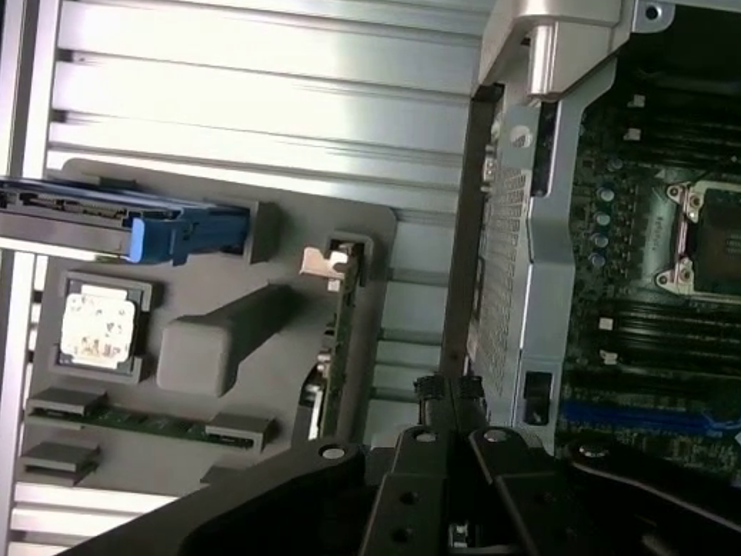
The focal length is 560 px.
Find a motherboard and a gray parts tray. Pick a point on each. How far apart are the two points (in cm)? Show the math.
Motherboard: pixel (724, 352), depth ≈ 35.6 cm
Gray parts tray: pixel (140, 462), depth ≈ 36.4 cm
Gap across the image ≈ 38.4 cm
Depth gap = 36.4 - 35.6 = 0.8 cm
Total distance = √(gap across the image² + depth gap²) = √(38.4² + 0.8²) = 38.4 cm
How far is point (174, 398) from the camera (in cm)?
36.4
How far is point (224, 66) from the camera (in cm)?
36.7
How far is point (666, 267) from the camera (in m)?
0.355
